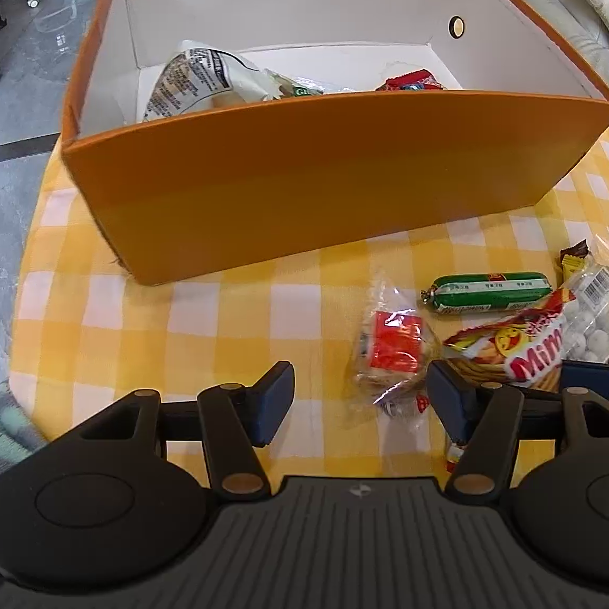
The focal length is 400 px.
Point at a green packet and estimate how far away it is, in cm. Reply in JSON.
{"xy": [467, 293], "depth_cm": 22.0}
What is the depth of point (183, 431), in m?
0.089
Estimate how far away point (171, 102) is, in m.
0.190
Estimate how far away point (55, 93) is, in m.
0.723
